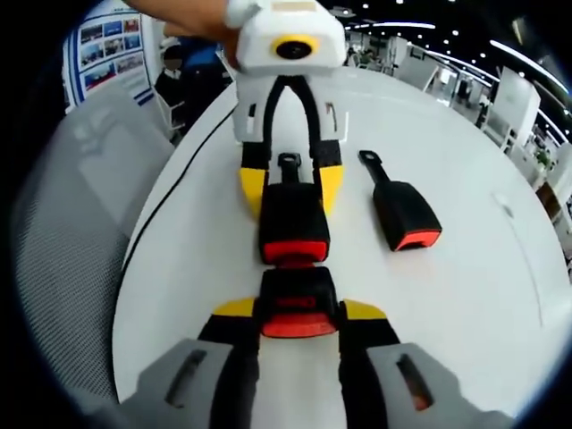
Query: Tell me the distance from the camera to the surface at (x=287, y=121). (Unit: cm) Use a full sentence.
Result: The camera is separated from the surface at (x=287, y=121) by 32.0 centimetres.
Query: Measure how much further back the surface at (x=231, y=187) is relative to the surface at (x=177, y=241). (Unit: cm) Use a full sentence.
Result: Behind the surface at (x=177, y=241), at a greater camera distance, sits the surface at (x=231, y=187), by 4.5 centimetres.
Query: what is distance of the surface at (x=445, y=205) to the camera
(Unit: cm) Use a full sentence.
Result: From the look of it, the surface at (x=445, y=205) is 19.2 centimetres from the camera.
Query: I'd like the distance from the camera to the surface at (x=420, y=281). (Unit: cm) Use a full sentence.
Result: The depth of the surface at (x=420, y=281) is 13.5 centimetres.
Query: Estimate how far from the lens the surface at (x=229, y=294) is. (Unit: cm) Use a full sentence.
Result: From where the picture was taken, the surface at (x=229, y=294) is about 13.4 centimetres away.
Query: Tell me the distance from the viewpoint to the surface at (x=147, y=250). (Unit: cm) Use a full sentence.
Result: The camera sees the surface at (x=147, y=250) at a depth of 15.4 centimetres.
